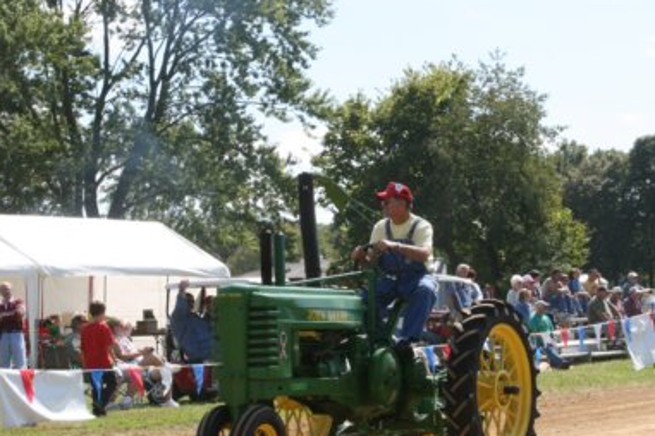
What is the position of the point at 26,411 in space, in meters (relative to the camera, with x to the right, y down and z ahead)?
(-3.22, 2.07, 15.19)

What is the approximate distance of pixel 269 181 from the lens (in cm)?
4852

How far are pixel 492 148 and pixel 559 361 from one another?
3412cm

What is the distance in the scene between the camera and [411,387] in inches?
394

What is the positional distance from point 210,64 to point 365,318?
128 feet

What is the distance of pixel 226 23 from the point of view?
157 ft

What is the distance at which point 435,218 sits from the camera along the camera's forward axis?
5704 centimetres

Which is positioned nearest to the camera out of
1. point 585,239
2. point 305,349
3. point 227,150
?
point 305,349

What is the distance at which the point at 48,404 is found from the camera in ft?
50.5

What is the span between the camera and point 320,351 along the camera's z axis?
9.48m

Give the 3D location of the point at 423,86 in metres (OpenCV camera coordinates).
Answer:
(4.17, -5.69, 61.83)

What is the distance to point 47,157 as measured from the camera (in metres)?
45.2

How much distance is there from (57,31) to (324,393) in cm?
3628

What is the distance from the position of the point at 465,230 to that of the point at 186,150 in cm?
1479

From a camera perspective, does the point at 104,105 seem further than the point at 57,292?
Yes

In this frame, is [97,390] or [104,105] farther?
[104,105]

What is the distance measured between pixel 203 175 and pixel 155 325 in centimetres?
2032

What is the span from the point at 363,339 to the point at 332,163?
5181 centimetres

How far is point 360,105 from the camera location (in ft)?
208

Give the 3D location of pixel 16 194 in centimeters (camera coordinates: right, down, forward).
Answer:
(-978, -73, 4484)

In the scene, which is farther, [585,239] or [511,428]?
[585,239]

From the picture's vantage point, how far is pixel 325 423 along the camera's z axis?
33.9 ft

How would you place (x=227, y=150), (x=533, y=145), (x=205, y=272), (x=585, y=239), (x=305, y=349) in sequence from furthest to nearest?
(x=585, y=239) > (x=533, y=145) > (x=227, y=150) > (x=205, y=272) > (x=305, y=349)
